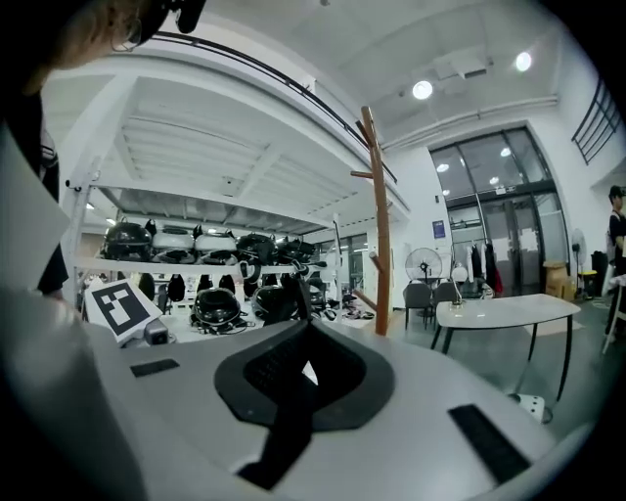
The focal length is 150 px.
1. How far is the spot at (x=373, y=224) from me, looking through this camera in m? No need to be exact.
4.6
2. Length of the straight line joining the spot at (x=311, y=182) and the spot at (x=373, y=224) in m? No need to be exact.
2.9
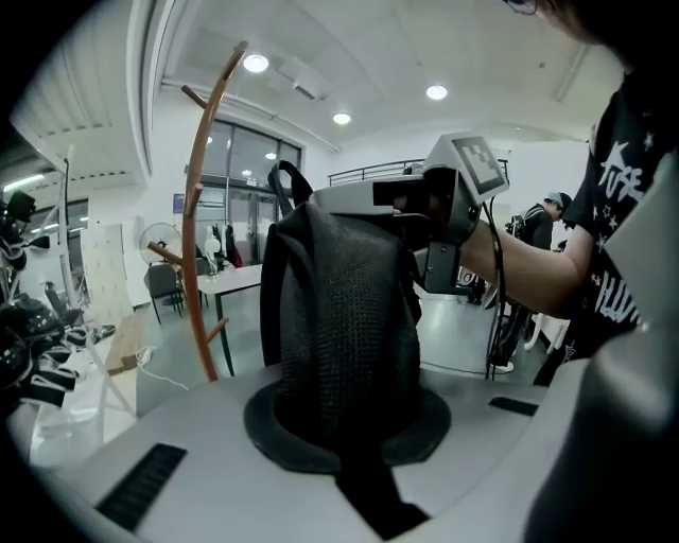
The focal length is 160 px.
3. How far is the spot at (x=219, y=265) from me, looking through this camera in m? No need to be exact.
3.9
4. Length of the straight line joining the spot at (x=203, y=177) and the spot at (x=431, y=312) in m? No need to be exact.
5.9
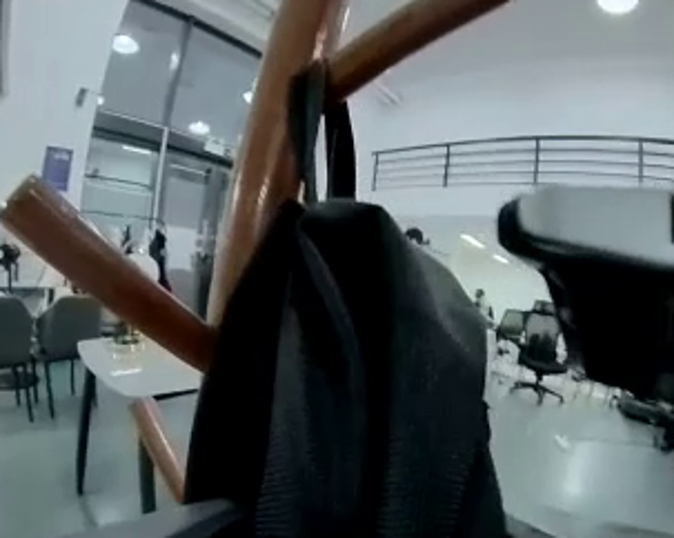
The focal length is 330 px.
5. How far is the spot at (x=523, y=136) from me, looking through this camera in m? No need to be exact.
4.9
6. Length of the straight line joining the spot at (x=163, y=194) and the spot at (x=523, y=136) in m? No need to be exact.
5.4
